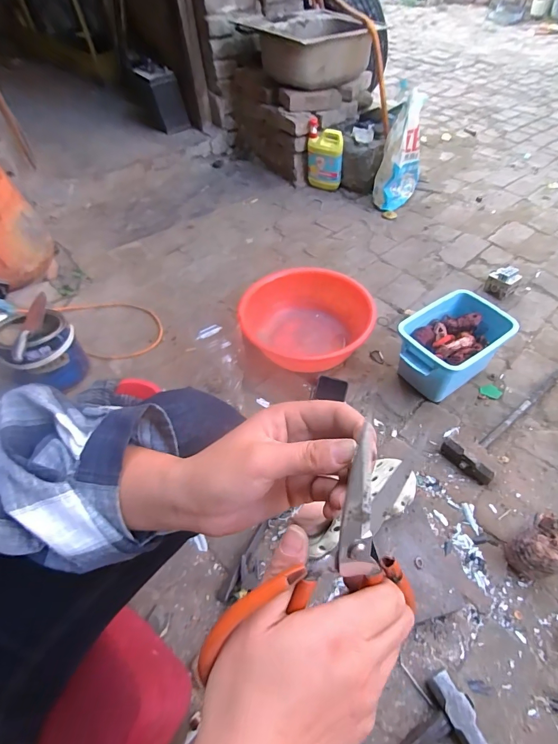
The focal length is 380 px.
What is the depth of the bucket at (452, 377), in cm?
94.9
